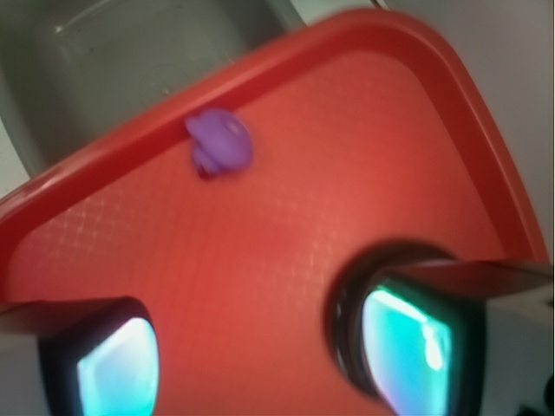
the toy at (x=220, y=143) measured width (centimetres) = 2.7
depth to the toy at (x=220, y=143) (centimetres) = 12.4
